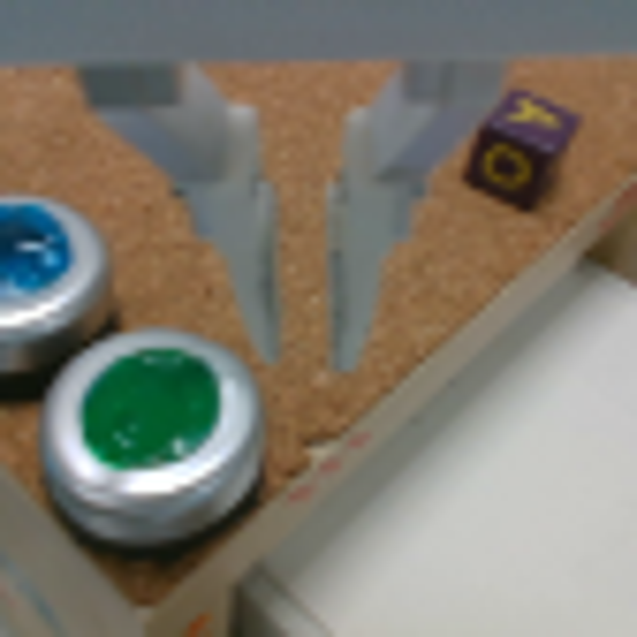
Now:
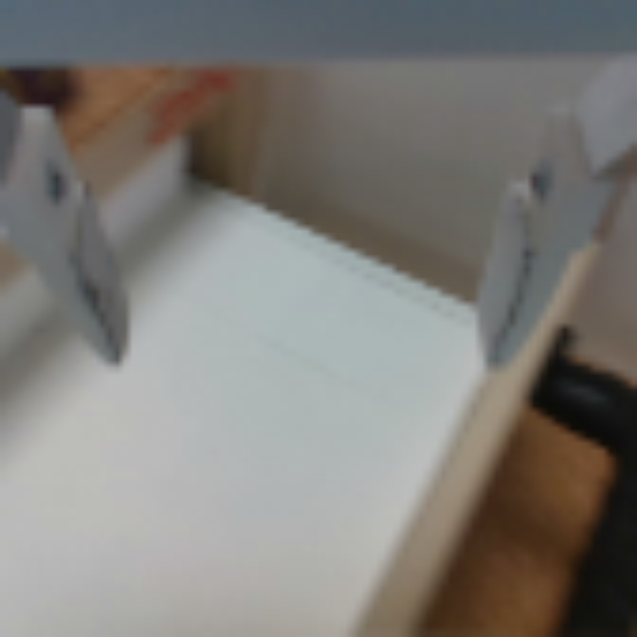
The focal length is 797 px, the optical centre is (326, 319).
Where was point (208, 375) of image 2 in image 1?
[609, 456]
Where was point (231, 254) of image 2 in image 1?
[623, 337]
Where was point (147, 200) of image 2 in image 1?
[552, 275]
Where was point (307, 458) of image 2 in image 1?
out of view
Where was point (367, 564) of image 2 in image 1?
out of view
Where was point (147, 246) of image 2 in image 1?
[544, 317]
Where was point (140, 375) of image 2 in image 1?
[544, 443]
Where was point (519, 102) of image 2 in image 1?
out of view
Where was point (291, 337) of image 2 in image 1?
out of view
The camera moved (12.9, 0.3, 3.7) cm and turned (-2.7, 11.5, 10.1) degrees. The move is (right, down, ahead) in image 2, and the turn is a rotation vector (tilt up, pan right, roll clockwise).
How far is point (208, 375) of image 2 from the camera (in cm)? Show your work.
Match in image 1: (609, 456)
Lens distortion: small
Corrected for the turn = (609, 456) rotated by (2.7, -11.5, -10.1) degrees = (453, 377)
Parallax in x = 453 − 208 = 245 px
Pixels from centre = 453 − 326 = 127 px
Depth = (focal length × move right − pixels from centre × move ahead) ÷ parallax = (797 × 12.9 − 127 × 3.7) ÷ 245 = (10281.3 − 469.9) ÷ 245 = 9811.4 ÷ 245 = 40.0 cm
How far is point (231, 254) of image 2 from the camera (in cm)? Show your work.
Match in image 1: (623, 337)
Lens distortion: small
Corrected for the turn = (623, 337) rotated by (2.7, -11.5, -10.1) degrees = (448, 263)
Parallax in x = 448 − 231 = 217 px
Pixels from centre = 448 − 326 = 122 px
Depth = (focal length × move right − pixels from centre × move ahead) ÷ parallax = (797 × 12.9 − 122 × 3.7) ÷ 217 = (10281.3 − 451.4) ÷ 217 = 9829.9 ÷ 217 = 45.3 cm
